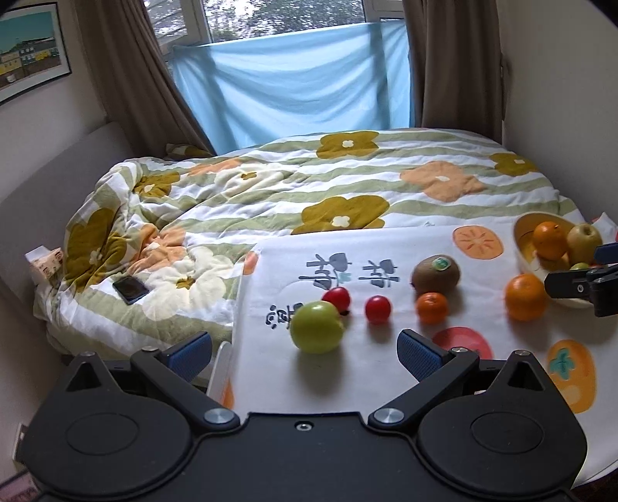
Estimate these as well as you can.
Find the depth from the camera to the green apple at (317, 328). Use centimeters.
27.5 cm

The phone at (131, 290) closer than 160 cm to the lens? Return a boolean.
True

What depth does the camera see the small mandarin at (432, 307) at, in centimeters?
28.5 cm

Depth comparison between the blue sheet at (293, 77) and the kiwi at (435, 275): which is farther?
The blue sheet

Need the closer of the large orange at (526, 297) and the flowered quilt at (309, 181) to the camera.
The large orange

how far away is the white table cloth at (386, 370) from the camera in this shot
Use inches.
10.6 in

